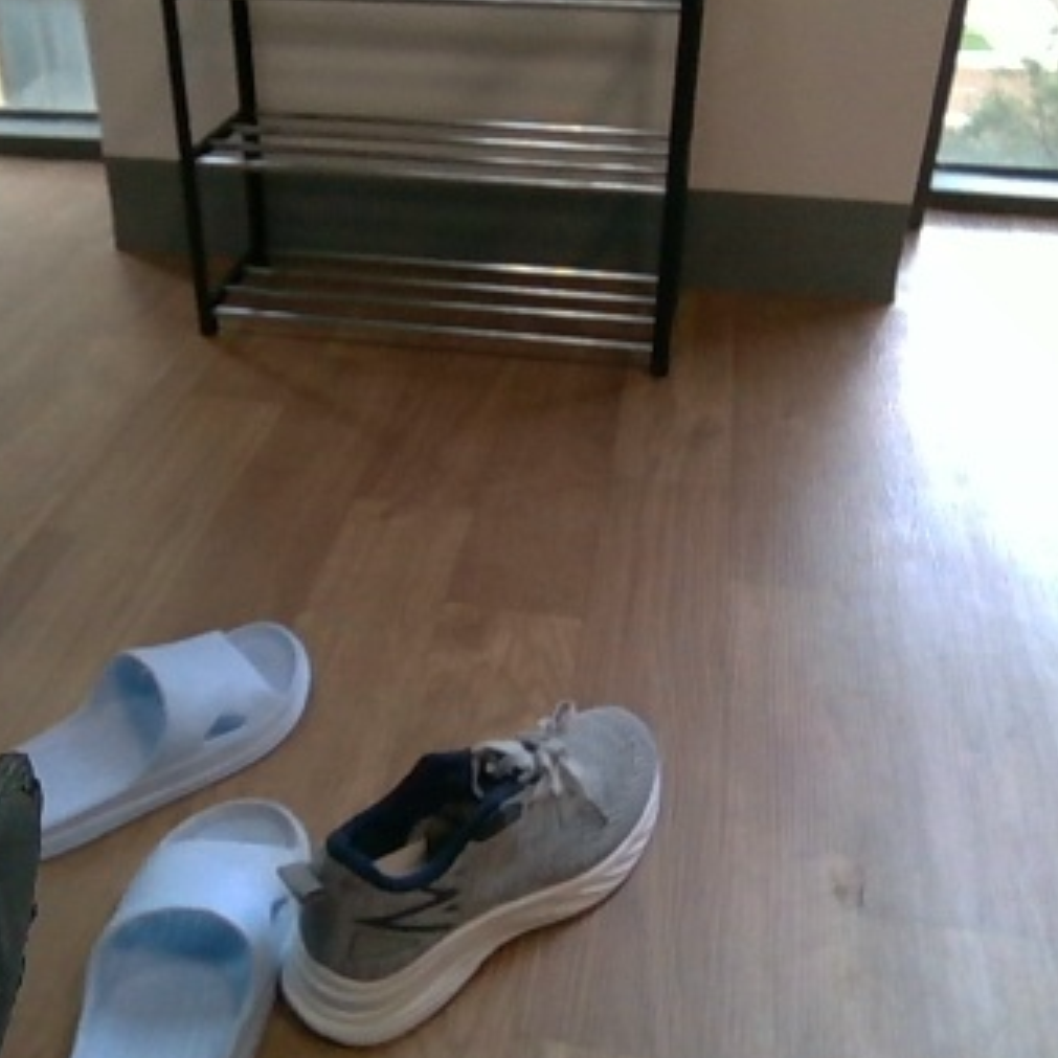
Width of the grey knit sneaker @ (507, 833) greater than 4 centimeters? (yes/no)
yes
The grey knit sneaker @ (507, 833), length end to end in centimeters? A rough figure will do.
close to 25 centimeters
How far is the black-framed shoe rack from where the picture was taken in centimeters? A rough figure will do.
Looks like 141 centimeters.
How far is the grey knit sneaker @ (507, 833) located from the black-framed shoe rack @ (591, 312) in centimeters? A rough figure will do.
It's about 85 centimeters.
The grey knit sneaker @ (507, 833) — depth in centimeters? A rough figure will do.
67 centimeters.
